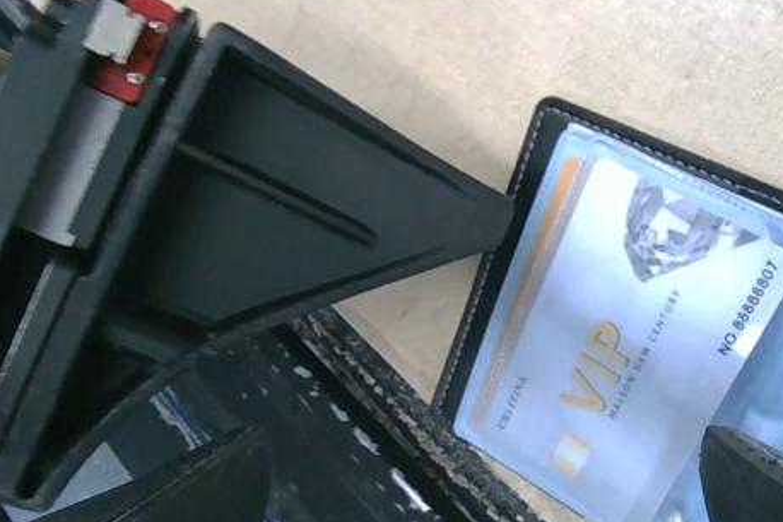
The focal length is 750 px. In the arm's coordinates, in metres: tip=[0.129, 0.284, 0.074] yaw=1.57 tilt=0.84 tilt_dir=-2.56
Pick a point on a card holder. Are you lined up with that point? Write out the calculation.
Card holder: pixel (691, 303)
Spot straight below the gripper: (594, 393)
Gap right in the picture: about 0.025 m
Gap up in the picture: about 0.025 m
Picture right, in the arm's axes = (cos(yaw), sin(yaw)) = (cos(1.57), sin(1.57)) = (0.001, 1.000)
Picture up, in the arm's axes = (-sin(yaw), cos(yaw)) = (-1.000, 0.001)
Move = gap right * picture right + gap up * picture up = 0.025 * (0.001, 1.000) + 0.025 * (-1.000, 0.001) = (-0.025, 0.025) m
Goal = tip + move = (0.129, 0.284) + (-0.025, 0.025) = (0.104, 0.309) m
Length of the move = sqrt((-0.025)^2 + 0.025^2) = 0.035 m
Lined up (within 0.02 m)? 0.035 >= 0.02, so no
